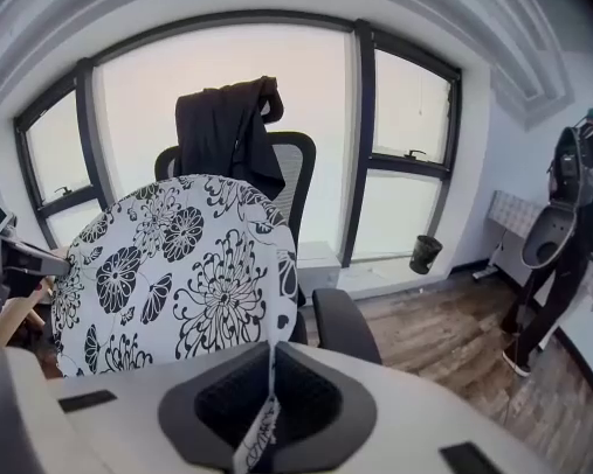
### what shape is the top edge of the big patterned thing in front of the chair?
rounded, like an arch

### what's the real distance the point at (166,168) to the dark jacket at (228,122)
In mm, please. Roughly is fine. Digits only.
260

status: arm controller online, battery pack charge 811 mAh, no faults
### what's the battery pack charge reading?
811 mAh

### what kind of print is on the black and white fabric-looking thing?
black flowers on white

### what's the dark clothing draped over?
it's draped over the back of the office chair by the window.

